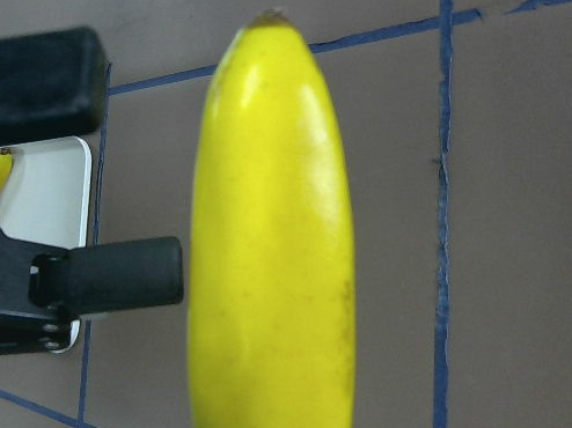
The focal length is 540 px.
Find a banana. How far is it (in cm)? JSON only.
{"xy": [271, 314], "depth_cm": 12.0}
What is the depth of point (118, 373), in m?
0.593
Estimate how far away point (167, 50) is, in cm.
60.3
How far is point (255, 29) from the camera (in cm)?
14.8
